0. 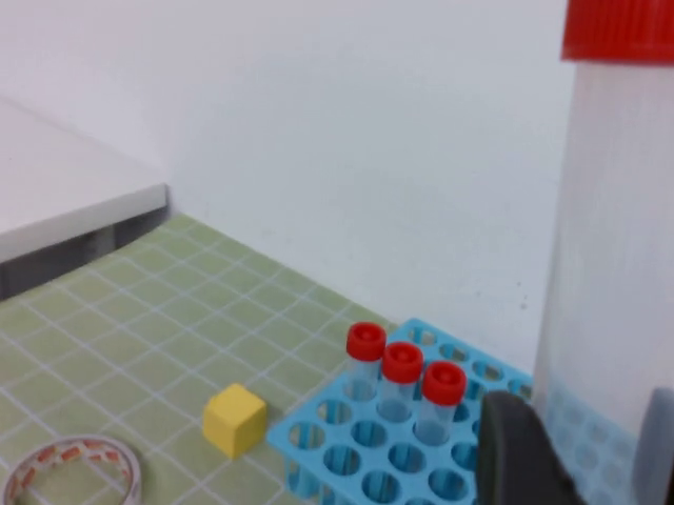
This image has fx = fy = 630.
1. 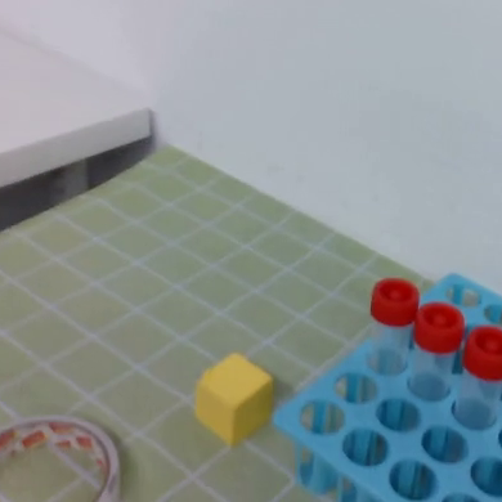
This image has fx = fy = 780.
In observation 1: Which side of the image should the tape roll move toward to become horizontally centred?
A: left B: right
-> B
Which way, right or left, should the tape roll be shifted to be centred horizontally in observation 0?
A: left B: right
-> B
